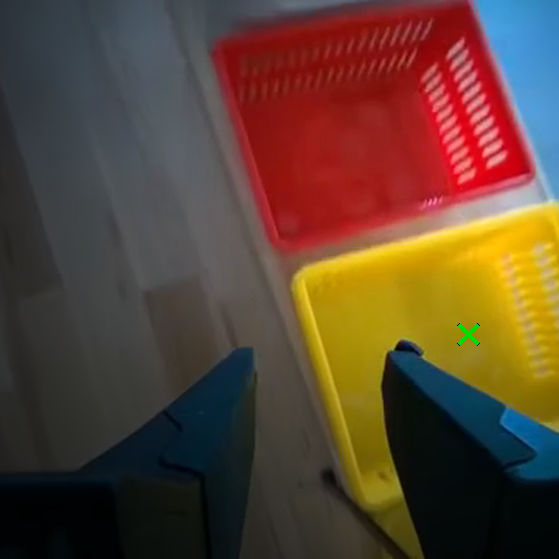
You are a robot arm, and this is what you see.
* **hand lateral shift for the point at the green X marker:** right 4 inches
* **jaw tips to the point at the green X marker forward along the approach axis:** 7 inches
